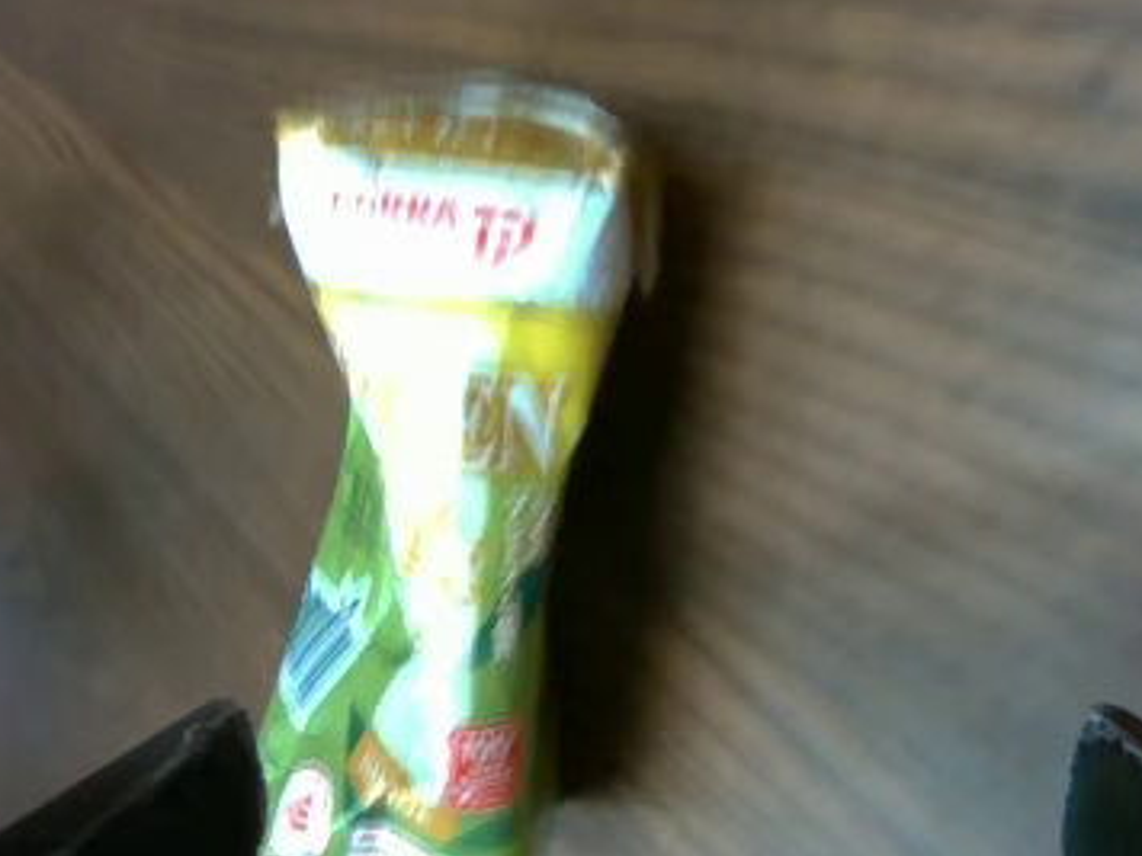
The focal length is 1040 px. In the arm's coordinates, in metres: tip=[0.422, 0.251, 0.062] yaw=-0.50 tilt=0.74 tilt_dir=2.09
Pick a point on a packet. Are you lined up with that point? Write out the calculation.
Packet: pixel (463, 206)
Going straight down, the gripper lands at: (959, 594)
Gap right in the image: about -0.048 m
Gap up in the image: about 0.055 m
Image right, in the arm's axes = (cos(yaw), sin(yaw)) = (cos(-0.50), sin(-0.50)) = (0.878, -0.479)
Image up, in the arm's axes = (-sin(yaw), cos(yaw)) = (0.479, 0.878)
Move = gap right * image right + gap up * image up = -0.048 * (0.878, -0.479) + 0.055 * (0.479, 0.878) = (-0.016, 0.071) m
Goal = tip + move = (0.422, 0.251) + (-0.016, 0.071) = (0.406, 0.322) m
Length of the move = sqrt((-0.016)^2 + 0.071^2) = 0.073 m
Lined up (within 0.02 m)? 0.073 >= 0.02, so no
